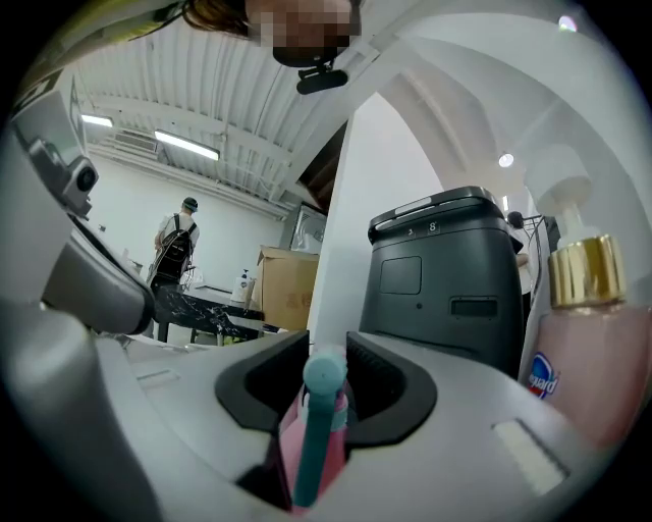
1. Work out how far the black machine located at (440,274) is from the camera's viewpoint. Use m.
Approximately 0.38 metres.
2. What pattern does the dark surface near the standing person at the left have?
White marble-like veins on black
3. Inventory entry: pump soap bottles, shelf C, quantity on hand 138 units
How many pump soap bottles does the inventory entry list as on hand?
The entry lists 138 units on hand.
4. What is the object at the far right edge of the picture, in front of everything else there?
A pink pump bottle
5. Which is the closer of the two, the point at (225,180) or the point at (317,213)?
The point at (317,213).
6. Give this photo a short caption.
Wrist camera view of a workshop
7. Give me the range from the camera to the point at (375,145). Use m.
Approximately 1.16 metres.
